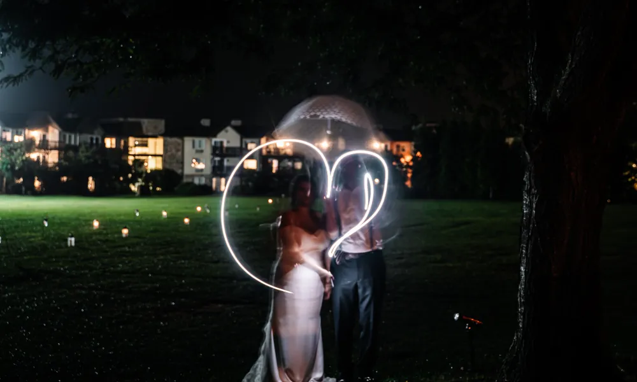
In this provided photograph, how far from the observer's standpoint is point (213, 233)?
2536 cm

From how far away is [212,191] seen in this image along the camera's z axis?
7294cm

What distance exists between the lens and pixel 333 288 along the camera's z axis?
7098mm

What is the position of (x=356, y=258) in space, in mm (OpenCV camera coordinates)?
(388, 688, 6809)

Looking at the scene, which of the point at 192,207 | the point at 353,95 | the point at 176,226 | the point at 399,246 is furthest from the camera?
the point at 192,207

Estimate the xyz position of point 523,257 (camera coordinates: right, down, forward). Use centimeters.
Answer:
(193, 63, 625)

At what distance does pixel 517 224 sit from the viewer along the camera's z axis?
31906mm

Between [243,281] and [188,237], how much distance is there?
32.6 ft

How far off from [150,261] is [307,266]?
38.4 feet

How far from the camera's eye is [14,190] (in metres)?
64.7

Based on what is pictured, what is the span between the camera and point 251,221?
1257 inches

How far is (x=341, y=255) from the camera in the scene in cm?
686

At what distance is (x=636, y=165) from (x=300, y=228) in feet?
187

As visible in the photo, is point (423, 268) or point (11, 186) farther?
point (11, 186)

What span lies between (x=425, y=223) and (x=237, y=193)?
32.3 m

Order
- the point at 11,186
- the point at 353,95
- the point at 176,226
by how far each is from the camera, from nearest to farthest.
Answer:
the point at 353,95
the point at 176,226
the point at 11,186

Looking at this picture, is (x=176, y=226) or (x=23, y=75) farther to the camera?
(x=176, y=226)

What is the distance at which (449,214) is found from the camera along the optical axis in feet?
128

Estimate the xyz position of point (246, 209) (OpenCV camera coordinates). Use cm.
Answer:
(-439, 114, 4041)

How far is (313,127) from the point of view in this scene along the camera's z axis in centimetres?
1157

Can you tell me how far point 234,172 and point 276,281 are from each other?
1.38 metres

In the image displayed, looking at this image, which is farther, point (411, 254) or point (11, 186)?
point (11, 186)

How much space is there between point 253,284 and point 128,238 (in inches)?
420
